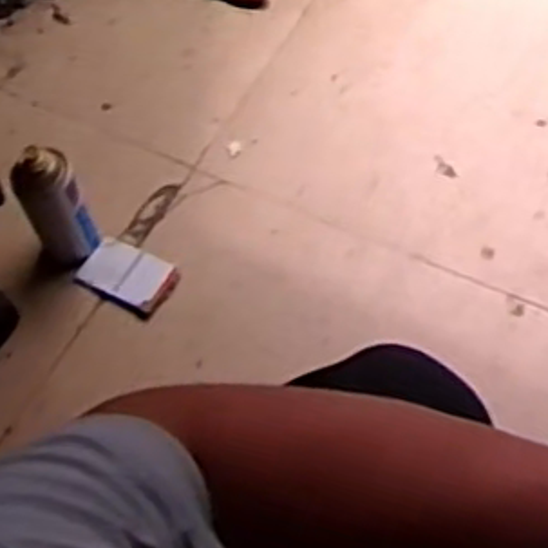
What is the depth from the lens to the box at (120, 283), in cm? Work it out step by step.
Opposite edges: (88, 256), (168, 297)
Physical size across the view ≈ 10.3 cm
Size in the image = sqrt((168 - 88)^2 + (297 - 256)^2) = 90 px
Focal length ≈ 1010 px
Depth = focal length * physical size / size in the image = 1010 * 10.3 / 90 = 115.6 cm
